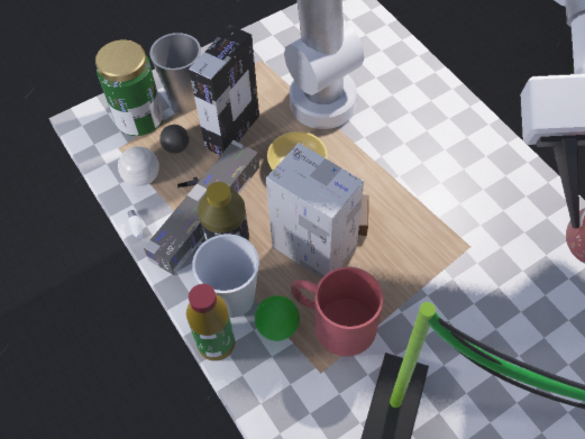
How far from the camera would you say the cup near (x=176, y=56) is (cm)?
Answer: 107.4
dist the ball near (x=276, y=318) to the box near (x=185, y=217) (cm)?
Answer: 20.0
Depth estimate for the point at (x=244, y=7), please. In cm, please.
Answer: 227.4
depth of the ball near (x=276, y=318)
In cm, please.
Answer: 86.0
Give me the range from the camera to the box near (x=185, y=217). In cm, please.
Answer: 95.6
